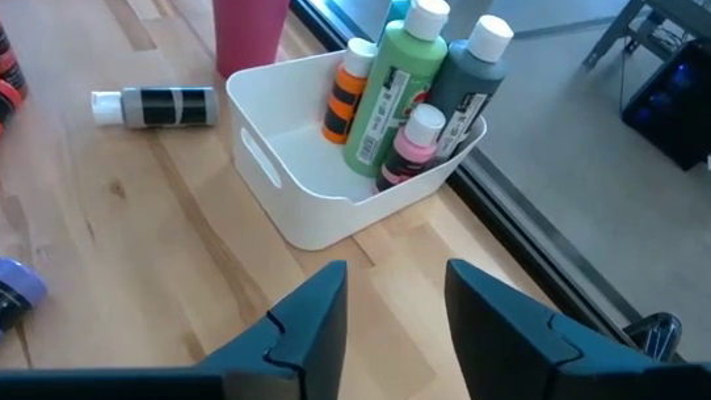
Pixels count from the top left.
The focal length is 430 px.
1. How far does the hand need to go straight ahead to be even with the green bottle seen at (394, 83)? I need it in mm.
approximately 242 mm
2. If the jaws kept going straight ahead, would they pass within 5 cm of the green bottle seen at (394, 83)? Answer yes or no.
yes
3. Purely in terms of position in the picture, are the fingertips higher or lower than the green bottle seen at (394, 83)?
lower
